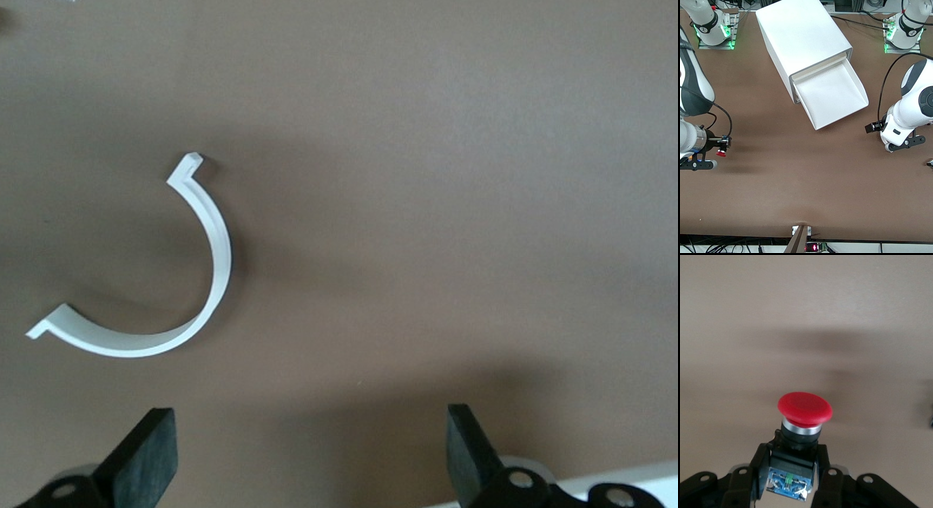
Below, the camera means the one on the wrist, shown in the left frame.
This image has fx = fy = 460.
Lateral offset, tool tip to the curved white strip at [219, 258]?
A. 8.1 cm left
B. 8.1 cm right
A

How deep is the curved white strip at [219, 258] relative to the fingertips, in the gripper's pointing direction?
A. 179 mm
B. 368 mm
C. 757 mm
A

